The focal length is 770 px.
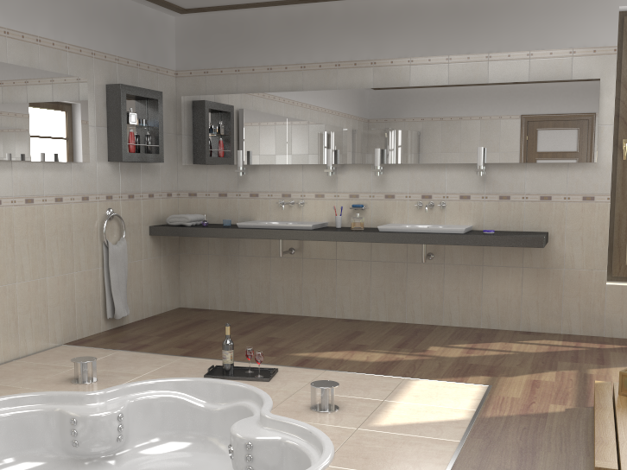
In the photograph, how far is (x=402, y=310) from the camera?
6303 millimetres

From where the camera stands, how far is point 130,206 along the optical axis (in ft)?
20.4

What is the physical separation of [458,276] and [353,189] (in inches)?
43.6

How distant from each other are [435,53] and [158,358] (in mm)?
3167

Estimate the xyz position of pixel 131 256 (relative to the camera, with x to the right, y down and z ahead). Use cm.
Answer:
(-149, 17, 626)

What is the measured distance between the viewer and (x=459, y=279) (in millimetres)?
6126

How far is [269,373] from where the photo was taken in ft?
15.2

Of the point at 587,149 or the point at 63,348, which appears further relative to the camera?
the point at 587,149

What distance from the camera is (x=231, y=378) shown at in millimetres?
4504

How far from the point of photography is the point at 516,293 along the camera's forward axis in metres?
5.98

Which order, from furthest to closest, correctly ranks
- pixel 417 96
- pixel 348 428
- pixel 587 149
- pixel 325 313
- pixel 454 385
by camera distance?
pixel 325 313 > pixel 417 96 > pixel 587 149 > pixel 454 385 > pixel 348 428

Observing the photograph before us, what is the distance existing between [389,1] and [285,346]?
2.86 meters

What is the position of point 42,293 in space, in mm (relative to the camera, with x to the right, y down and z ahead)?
(-1867, 402, 5232)

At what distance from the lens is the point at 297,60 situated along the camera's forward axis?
6.46 meters

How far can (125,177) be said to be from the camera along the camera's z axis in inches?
242

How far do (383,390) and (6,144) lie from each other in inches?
109

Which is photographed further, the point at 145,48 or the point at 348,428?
the point at 145,48

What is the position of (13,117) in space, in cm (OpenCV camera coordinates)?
(-189, -74, 482)

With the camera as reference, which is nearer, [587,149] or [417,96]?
[587,149]

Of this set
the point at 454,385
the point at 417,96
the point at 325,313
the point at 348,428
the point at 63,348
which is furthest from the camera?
the point at 325,313

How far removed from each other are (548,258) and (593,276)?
0.35m

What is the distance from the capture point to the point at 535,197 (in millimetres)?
5889

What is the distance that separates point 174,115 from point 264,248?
1446 mm
